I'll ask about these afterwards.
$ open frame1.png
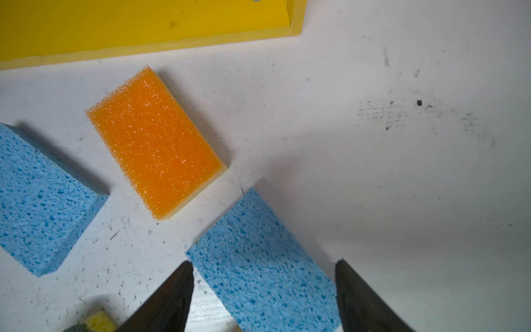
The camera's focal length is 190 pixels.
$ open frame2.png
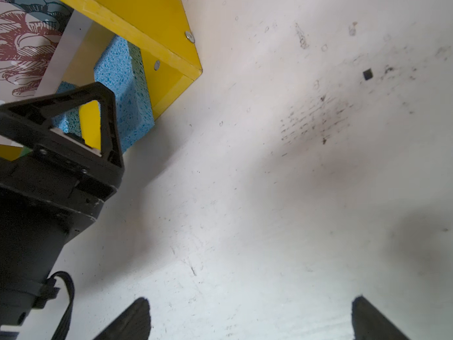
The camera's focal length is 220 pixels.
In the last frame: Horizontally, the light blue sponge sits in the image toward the left.
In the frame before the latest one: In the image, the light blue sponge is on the left.
